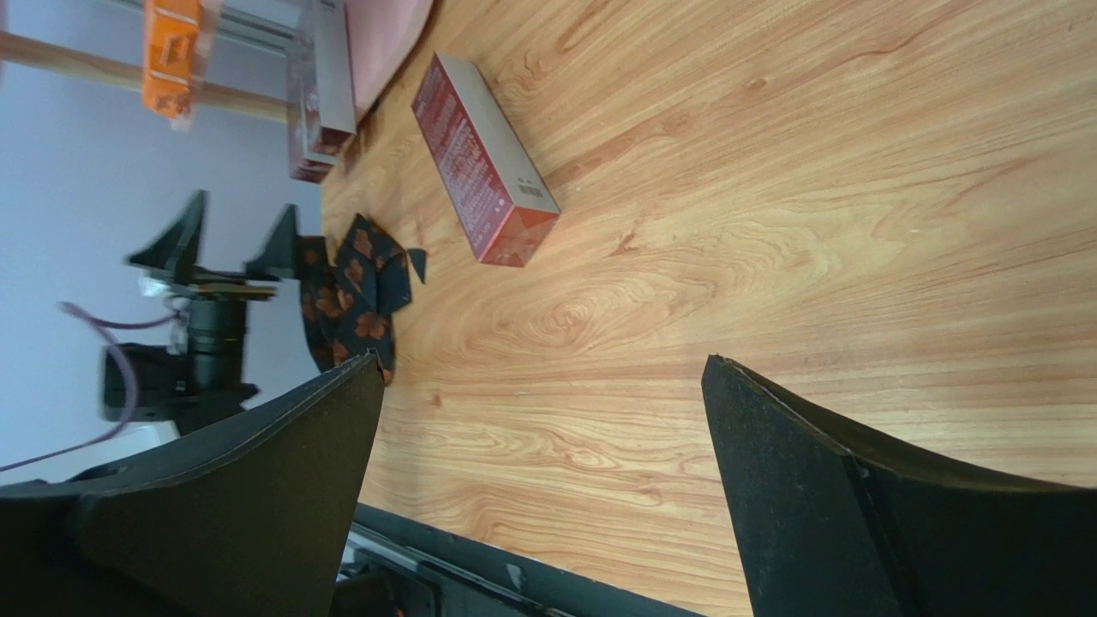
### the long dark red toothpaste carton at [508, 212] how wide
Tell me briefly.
Around 66 mm, I'd say.

